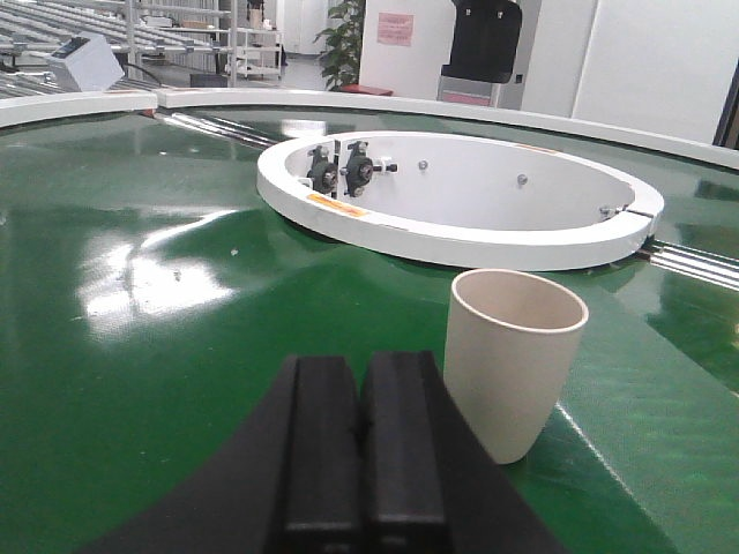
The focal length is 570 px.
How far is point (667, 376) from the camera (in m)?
0.454
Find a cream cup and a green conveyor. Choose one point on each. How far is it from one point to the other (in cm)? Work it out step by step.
Cream cup: at (514, 364), depth ≈ 30.9 cm
Green conveyor: at (174, 290), depth ≈ 50.9 cm
Difference across the image ≈ 24.9 cm
Depth difference = 50.9 − 30.9 = 20.0 cm
Distance = √(difference across the image² + depth difference²) = √(24.9² + 20.0²) = 31.9 cm
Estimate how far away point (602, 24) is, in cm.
321.4
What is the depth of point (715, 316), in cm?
56.5
